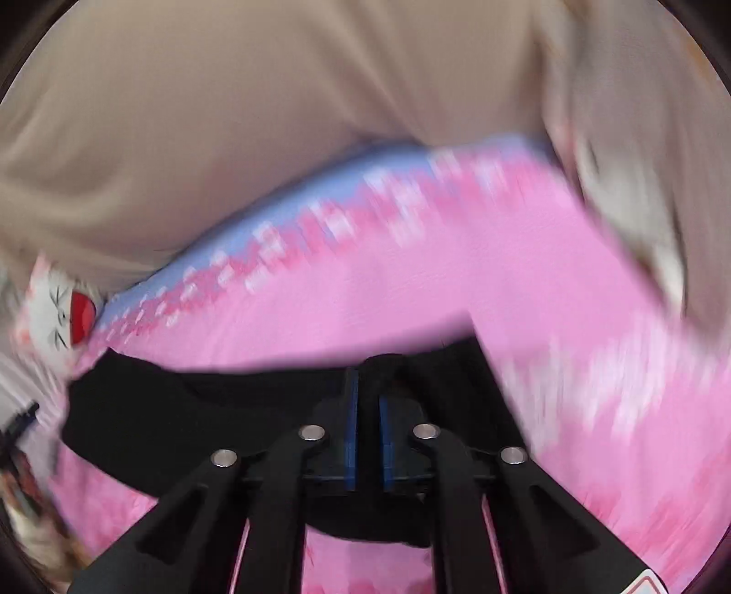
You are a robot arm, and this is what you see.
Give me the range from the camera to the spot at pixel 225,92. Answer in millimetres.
233 mm
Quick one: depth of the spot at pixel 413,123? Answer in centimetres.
31.6 cm
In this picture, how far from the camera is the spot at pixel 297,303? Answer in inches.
11.2 in
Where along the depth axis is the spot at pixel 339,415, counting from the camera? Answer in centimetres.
9.2 cm
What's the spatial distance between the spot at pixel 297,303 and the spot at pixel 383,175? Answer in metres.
0.220 m
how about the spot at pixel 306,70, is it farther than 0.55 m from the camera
no
